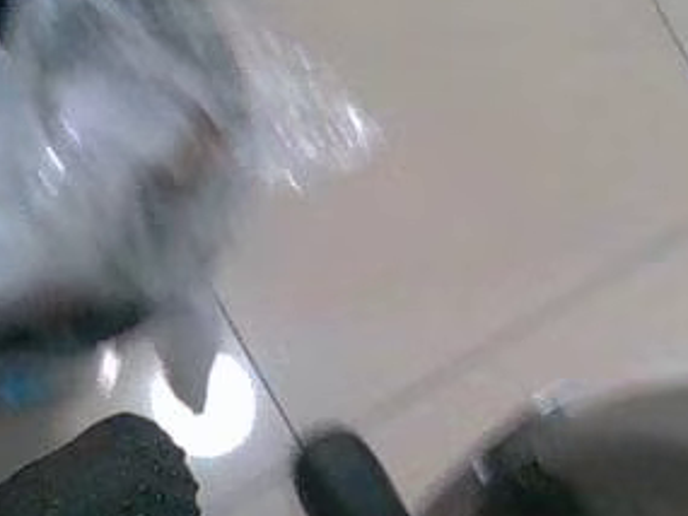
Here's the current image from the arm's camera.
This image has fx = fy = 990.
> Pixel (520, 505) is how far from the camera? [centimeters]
~40 cm
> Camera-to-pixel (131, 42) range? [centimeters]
~47 cm
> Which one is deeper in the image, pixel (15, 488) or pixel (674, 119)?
pixel (674, 119)
